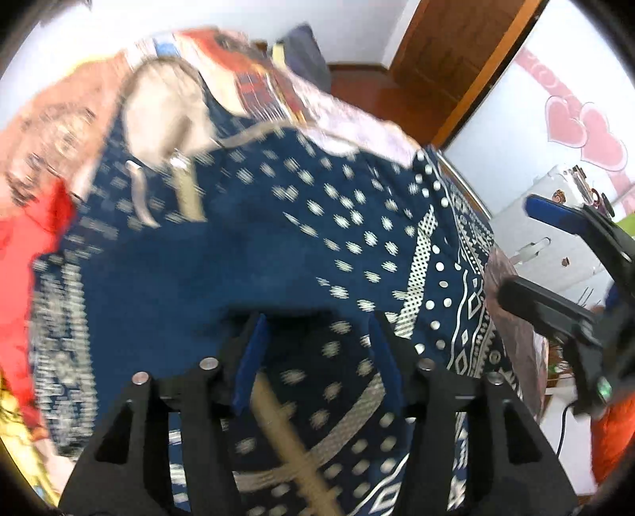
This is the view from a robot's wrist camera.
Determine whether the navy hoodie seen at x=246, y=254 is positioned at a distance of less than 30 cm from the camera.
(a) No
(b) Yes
b
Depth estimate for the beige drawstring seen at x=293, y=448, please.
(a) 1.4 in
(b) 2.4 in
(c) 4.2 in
c
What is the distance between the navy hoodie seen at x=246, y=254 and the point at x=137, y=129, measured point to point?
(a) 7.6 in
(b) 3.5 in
a
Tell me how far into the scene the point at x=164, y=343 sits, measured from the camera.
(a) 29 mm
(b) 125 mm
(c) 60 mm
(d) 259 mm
b
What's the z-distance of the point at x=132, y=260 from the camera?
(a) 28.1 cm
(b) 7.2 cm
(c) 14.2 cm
c
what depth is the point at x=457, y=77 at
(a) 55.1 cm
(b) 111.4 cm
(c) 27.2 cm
b
